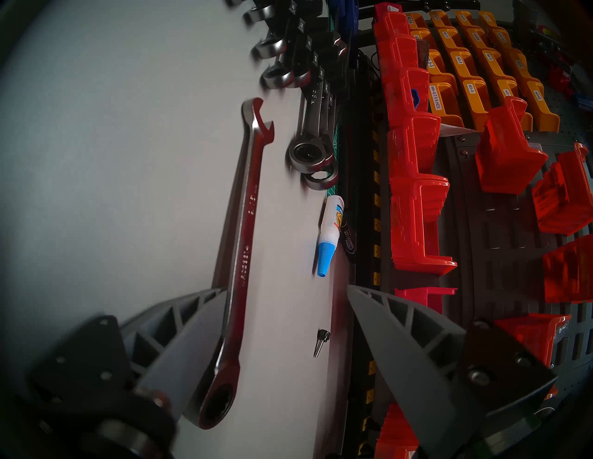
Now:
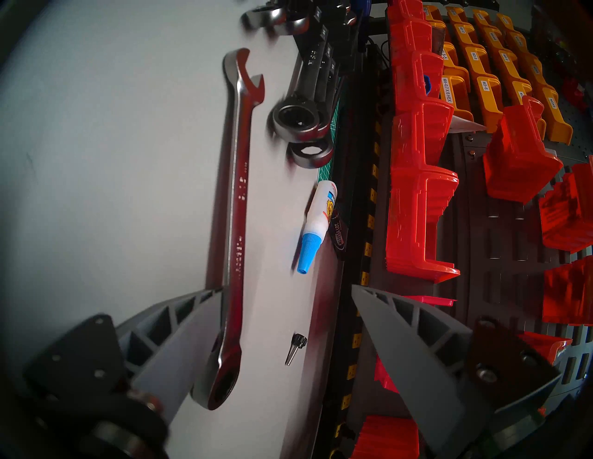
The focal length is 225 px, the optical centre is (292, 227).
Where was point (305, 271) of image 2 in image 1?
[324, 275]
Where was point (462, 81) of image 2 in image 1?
[450, 86]
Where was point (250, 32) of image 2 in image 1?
[266, 90]
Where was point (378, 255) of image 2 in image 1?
[386, 255]
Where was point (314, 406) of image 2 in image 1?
[340, 400]
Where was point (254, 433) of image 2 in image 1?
[294, 416]
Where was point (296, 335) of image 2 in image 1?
[320, 330]
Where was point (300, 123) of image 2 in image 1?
[310, 155]
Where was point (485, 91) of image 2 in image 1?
[472, 94]
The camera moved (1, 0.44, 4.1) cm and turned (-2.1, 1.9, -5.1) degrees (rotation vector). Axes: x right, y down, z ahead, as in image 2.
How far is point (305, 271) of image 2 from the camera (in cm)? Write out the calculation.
In image 1: (324, 275)
Lens distortion: small
With the camera's turn undone = (324, 275) rotated by (2.1, -1.9, 5.1) degrees = (312, 269)
Parallax in x = 312 - 305 = 7 px, too small to triangulate
Depth: about 20.3 cm
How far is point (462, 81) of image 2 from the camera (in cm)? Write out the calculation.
In image 1: (450, 86)
Lens distortion: too large to triangulate
Depth: about 35.9 cm
